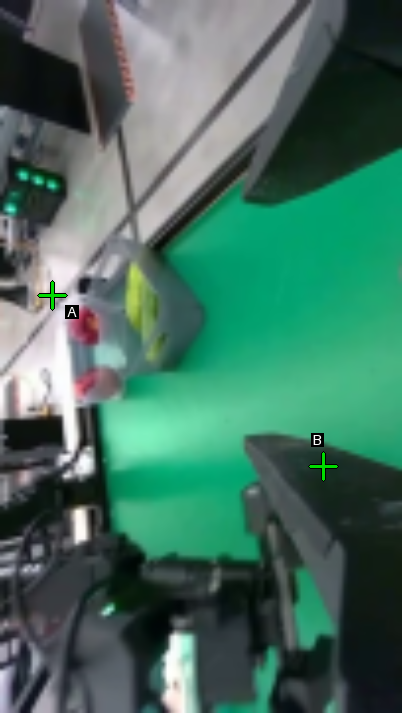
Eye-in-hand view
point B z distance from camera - 83 mm.
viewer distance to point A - 3538 mm.
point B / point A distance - 3810 mm.
